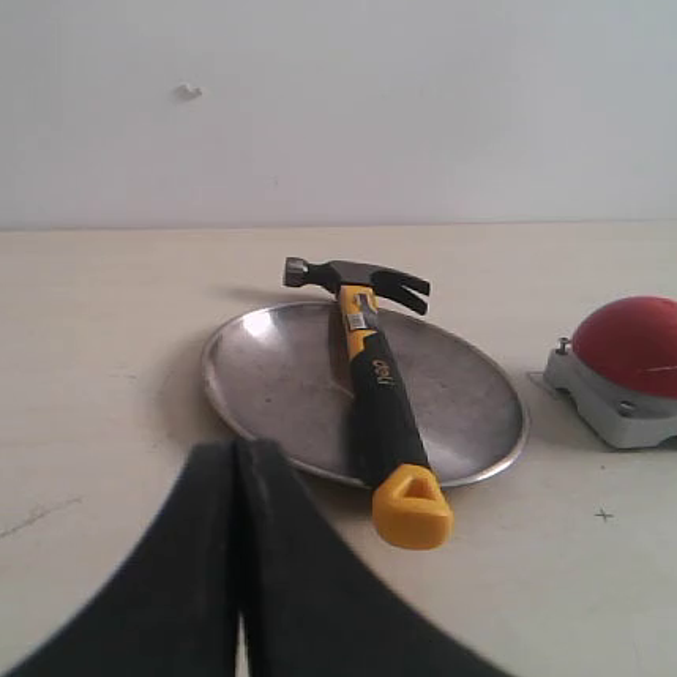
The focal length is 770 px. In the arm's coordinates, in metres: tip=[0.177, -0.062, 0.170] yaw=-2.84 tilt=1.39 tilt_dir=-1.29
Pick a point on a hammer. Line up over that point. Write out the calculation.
Hammer: pixel (377, 388)
Where the gripper would land: below the image
Offset right in the image ≈ 0.107 m
Offset up in the image ≈ 0.255 m
Image right, in the arm's axes = (cos(yaw), sin(yaw)) = (cos(-2.84), sin(-2.84)) = (-0.955, -0.297)
Image up, in the arm's axes = (-sin(yaw), cos(yaw)) = (0.297, -0.955)
Move = offset right × image right + offset up × image up = 0.107 × (-0.955, -0.297) + 0.255 × (0.297, -0.955) = (-0.026, -0.275) m
Goal = tip + move = (0.177, -0.062) + (-0.026, -0.275) = (0.151, -0.337) m
Distance to move = √((-0.026)² + (-0.275)²) = 0.276 m
Lined up to begin with (within 0.02 m)? 0.276 ≥ 0.02, so no
